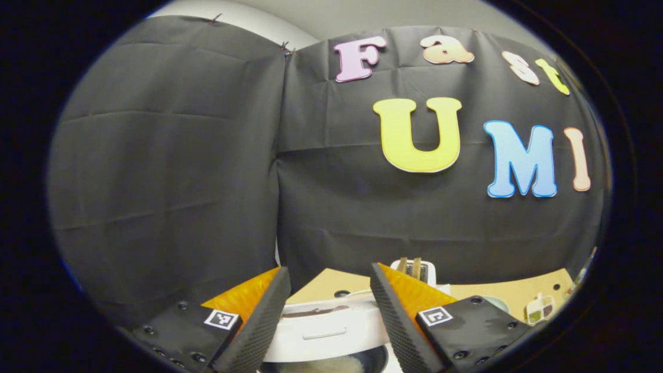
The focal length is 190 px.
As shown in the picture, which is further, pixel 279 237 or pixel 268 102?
pixel 279 237

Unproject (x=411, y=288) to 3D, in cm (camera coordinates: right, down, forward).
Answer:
(5.4, 7.6, 10.0)

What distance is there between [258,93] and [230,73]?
0.205m

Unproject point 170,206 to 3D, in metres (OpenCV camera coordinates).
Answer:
(-0.572, 0.079, 0.489)

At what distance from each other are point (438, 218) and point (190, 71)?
122.6 centimetres

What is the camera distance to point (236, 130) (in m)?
0.728

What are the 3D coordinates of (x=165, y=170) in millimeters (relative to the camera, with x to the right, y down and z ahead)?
(-586, -68, 476)

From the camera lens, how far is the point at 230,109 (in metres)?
0.691

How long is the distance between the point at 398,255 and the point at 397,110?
66.3 cm

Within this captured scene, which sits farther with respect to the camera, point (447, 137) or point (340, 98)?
point (340, 98)

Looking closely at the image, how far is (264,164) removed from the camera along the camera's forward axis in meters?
0.852

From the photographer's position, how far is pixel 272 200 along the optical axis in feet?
2.900

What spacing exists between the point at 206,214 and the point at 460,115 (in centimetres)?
106.1

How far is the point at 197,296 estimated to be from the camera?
498 millimetres

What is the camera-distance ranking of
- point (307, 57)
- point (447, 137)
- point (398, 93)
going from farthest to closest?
point (307, 57) > point (398, 93) > point (447, 137)

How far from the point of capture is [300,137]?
0.888 m

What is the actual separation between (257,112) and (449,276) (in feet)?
4.008

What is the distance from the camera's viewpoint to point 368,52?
0.711m

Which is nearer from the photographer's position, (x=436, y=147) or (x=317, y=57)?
(x=436, y=147)

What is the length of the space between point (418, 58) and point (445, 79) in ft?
0.568

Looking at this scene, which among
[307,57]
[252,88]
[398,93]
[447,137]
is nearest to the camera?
[447,137]

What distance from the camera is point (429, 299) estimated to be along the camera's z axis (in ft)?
0.267

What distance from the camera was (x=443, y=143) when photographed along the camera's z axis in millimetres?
589
